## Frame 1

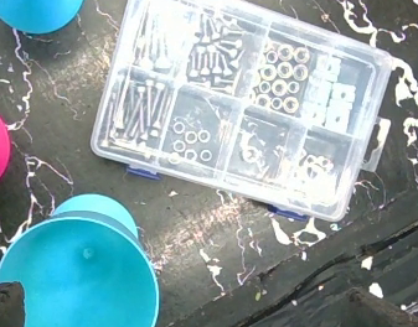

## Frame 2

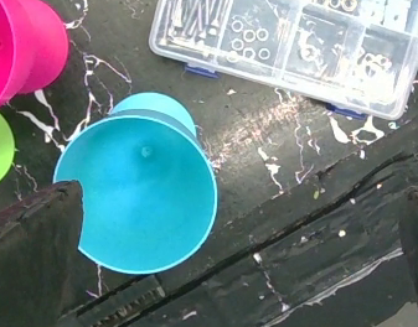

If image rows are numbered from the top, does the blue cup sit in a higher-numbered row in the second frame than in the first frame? No
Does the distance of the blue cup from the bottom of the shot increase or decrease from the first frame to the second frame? Increase
